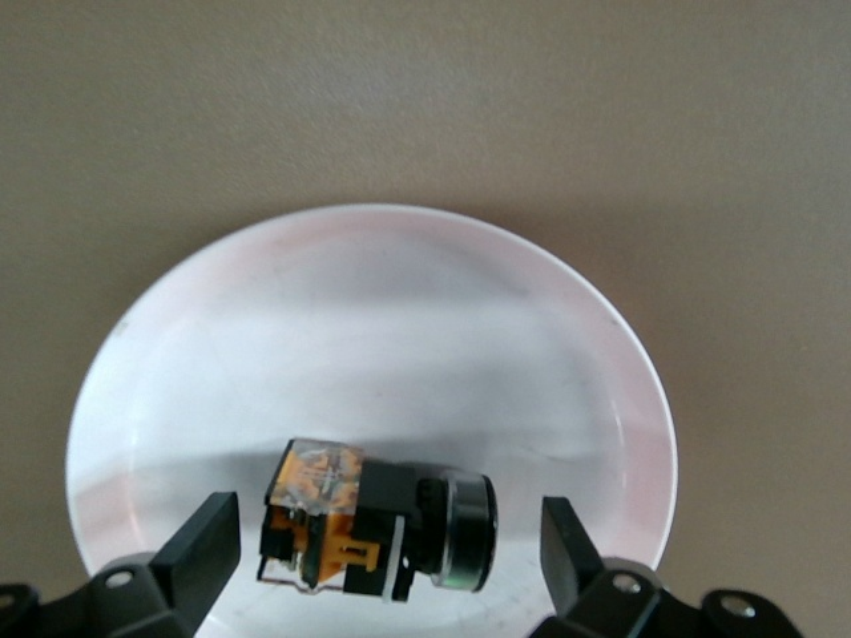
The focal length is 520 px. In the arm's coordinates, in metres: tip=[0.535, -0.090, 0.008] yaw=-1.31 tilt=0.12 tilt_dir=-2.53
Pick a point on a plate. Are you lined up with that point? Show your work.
Plate: at (406, 332)
Spot straight below the gripper: (394, 508)
Offset right in the image ≈ 0.004 m
Offset up in the image ≈ 0.055 m
Image right, in the arm's axes = (cos(yaw), sin(yaw)) = (cos(-1.31), sin(-1.31)) = (0.258, -0.966)
Image up, in the arm's axes = (-sin(yaw), cos(yaw)) = (0.966, 0.258)
Move = offset right × image right + offset up × image up = 0.004 × (0.258, -0.966) + 0.055 × (0.966, 0.258) = (0.054, 0.010) m
Goal = tip + move = (0.535, -0.090) + (0.054, 0.010) = (0.589, -0.080) m
Length of the move = √(0.054² + 0.010²) = 0.055 m
Lined up (within 0.02 m)? 0.055 ≥ 0.02, so no
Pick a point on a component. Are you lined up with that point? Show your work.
Component: at (355, 524)
Spot straight below the gripper: (394, 508)
Offset right in the image ≈ -0.011 m
Offset up in the image ≈ 0.008 m, ignoring height (the point only appears below the landing spot because of the viewpoint)
Image right, in the arm's axes = (cos(yaw), sin(yaw)) = (cos(-1.31), sin(-1.31)) = (0.258, -0.966)
Image up, in the arm's axes = (-sin(yaw), cos(yaw)) = (0.966, 0.258)
Move = offset right × image right + offset up × image up = -0.011 × (0.258, -0.966) + 0.008 × (0.966, 0.258) = (0.005, 0.013) m
Goal = tip + move = (0.535, -0.090) + (0.005, 0.013) = (0.540, -0.077) m
Length of the move = √(0.005² + 0.013²) = 0.014 m
Lined up (within 0.02 m)? 0.014 < 0.02, so yes
